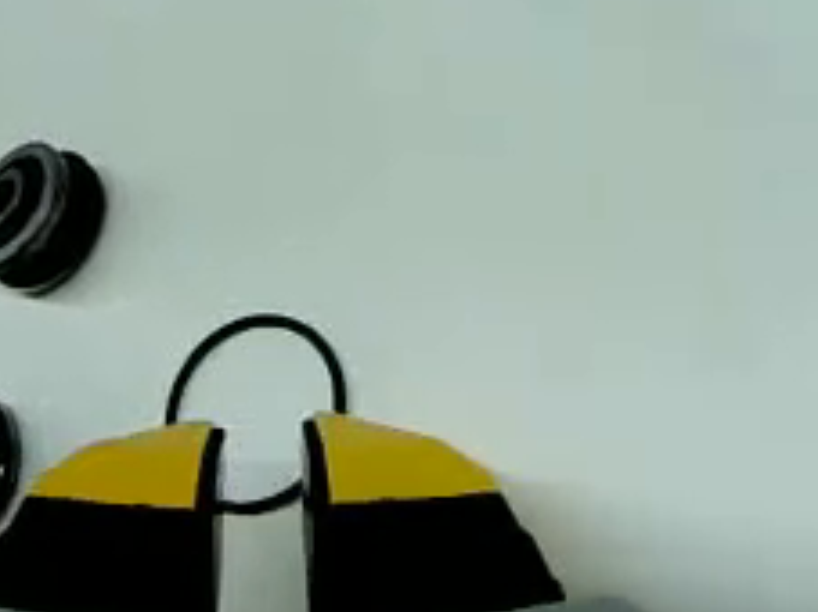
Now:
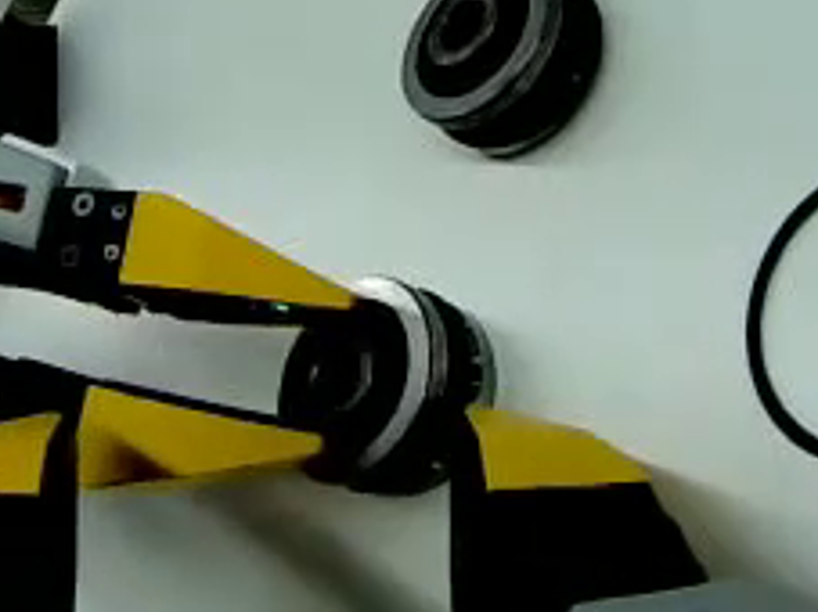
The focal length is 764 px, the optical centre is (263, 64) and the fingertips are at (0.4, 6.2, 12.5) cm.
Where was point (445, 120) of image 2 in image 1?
out of view
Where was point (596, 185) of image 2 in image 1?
[84, 319]
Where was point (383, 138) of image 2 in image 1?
out of view
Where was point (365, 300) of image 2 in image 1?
out of view
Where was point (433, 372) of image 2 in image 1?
out of view
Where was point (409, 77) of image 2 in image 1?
out of view
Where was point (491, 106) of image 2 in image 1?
[14, 259]
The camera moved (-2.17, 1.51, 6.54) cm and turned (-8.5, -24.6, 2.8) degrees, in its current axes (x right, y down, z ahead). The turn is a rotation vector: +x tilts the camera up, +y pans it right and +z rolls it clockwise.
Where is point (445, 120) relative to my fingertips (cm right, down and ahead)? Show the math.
Match in image 1: out of view, so can't triangulate
Depth ≈ 15.0 cm
Right of the camera = (x − centre x) × depth / focal length = (445 − 263) × 15.0 / 764 = 3.6 cm
Down from the camera = (y − centre y) × depth / focal length = (120 − 64) × 15.0 / 764 = 1.1 cm
Offset = (right, down, depth) − fingertips = (3.6, 1.1, 15.0) − (0.4, 6.2, 12.5) = (3.2, -5.1, 2.5) cm
Between the fingers? no
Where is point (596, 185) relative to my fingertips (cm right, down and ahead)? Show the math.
Match in image 1: (84, 319)
Lens distortion: too large to triangulate
Depth ≈ 13.1 cm
Right of the camera ≈ 6.2 cm
Down from the camera ≈ 2.3 cm
Offset = (right, down, depth) − fingertips = (6.2, 2.3, 13.1) − (0.4, 6.2, 12.5) = (5.8, -3.9, 0.6) cm
Between the fingers? no
